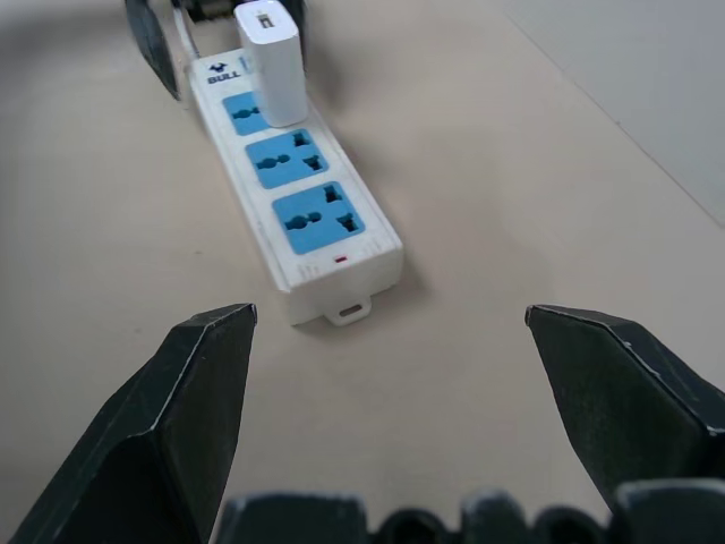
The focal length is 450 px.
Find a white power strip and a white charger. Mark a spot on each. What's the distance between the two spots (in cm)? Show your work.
White power strip: at (331, 248), depth ≈ 19.8 cm
White charger: at (267, 28), depth ≈ 20.7 cm
Difference across the image ≈ 10.8 cm
Depth difference = 20.7 − 19.8 = 0.9 cm
Straight-line distance = √(difference across the image² + depth difference²) = √(10.8² + 0.9²) = 10.8 cm
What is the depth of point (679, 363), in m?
0.07
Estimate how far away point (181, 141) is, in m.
0.27
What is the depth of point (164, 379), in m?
0.07
